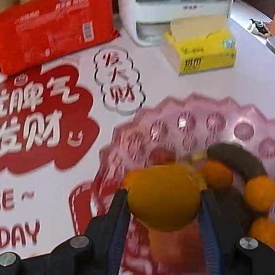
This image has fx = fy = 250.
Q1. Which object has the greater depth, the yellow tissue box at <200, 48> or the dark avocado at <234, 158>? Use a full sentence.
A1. In terms of distance to the camera, between the yellow tissue box at <200, 48> and the dark avocado at <234, 158> the larger belongs to the yellow tissue box.

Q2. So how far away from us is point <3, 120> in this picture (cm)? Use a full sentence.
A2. Point <3, 120> appears at a camera distance of 40.4 centimetres.

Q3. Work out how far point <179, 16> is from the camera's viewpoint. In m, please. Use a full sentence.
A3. From the viewpoint of this photo, point <179, 16> is 0.457 metres away.

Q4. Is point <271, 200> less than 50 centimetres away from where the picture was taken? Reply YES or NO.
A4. YES.

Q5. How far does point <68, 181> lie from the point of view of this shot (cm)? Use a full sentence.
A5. Along the camera's viewing axis, point <68, 181> is 33.0 centimetres out.

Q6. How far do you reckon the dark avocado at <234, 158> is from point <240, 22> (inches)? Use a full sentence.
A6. The distance of the dark avocado at <234, 158> from point <240, 22> is about 95.5 inches.

